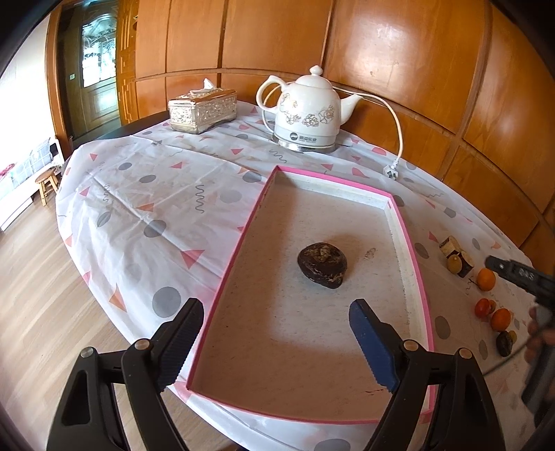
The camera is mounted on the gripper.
Looking through the camera, pixel (180, 124) is about 45.3 cm away.
Looking through the camera, pixel (335, 121) is about 38.5 cm away.
Looking through the camera, pixel (338, 311) is about 18.1 cm away.
Looking through the camera, pixel (414, 264) is about 19.5 cm away.
Looking through the camera, pixel (223, 93) is about 45.5 cm away.
Looking through the camera, pixel (379, 395) is about 12.6 cm away.
Looking through the camera, pixel (163, 210) is about 25.1 cm away.
